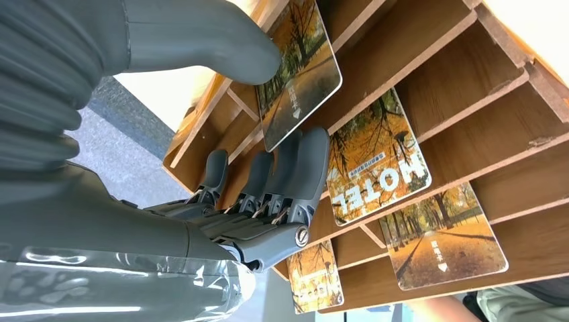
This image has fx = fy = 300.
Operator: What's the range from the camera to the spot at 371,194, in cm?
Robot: approx. 13.8 centimeters
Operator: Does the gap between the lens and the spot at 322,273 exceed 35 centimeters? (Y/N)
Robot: N
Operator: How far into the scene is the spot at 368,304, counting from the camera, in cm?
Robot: approx. 19.8 centimeters
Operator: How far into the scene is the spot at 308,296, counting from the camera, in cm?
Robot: approx. 21.4 centimeters
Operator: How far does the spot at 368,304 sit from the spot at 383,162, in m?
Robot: approx. 0.114 meters
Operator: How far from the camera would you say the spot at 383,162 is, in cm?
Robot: approx. 13.6 centimeters
